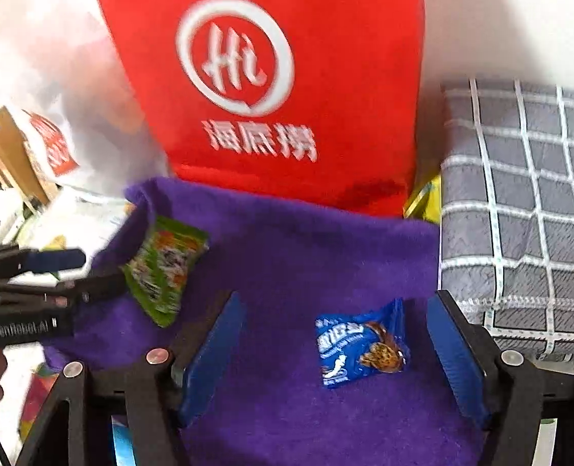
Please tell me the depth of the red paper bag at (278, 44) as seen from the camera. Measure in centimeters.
I'd estimate 15.4 centimeters.
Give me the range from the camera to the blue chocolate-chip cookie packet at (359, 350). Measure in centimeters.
18.6 centimeters, roughly.
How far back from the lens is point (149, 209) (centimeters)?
Around 29.6 centimeters.
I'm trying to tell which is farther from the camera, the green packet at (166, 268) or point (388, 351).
The green packet at (166, 268), I'd say.
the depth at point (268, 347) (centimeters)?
Roughly 21.4 centimeters from the viewpoint.
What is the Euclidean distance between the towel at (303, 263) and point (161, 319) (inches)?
I'd say 4.9 inches.
